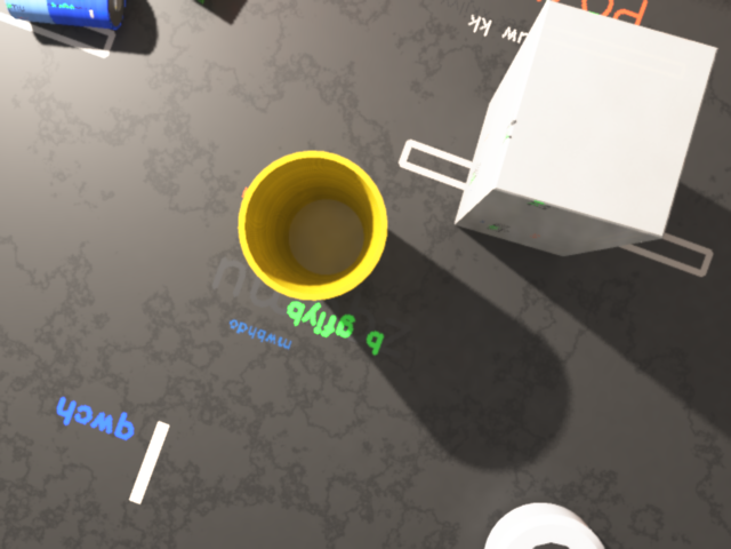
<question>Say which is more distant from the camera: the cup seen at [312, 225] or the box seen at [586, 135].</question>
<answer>The cup.</answer>
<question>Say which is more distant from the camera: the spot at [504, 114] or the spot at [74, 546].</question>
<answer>The spot at [74, 546].</answer>
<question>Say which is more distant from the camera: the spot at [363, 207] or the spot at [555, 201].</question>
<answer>The spot at [363, 207].</answer>
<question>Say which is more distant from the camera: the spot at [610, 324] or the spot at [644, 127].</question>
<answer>The spot at [610, 324].</answer>
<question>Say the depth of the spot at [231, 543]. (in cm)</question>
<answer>Approx. 52.7 cm.</answer>
